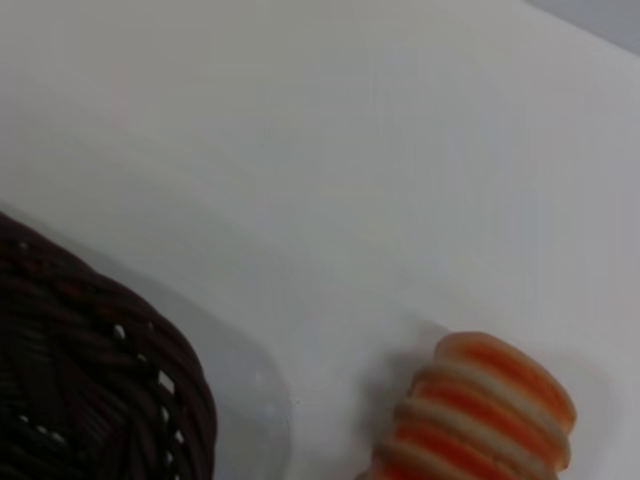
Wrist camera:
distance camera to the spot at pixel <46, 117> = 0.263 meters
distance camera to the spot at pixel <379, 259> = 0.259 meters
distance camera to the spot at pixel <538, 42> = 0.348 meters
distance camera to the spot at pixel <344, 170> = 0.278 meters
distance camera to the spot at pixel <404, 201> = 0.276 meters
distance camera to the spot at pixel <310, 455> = 0.221 meters
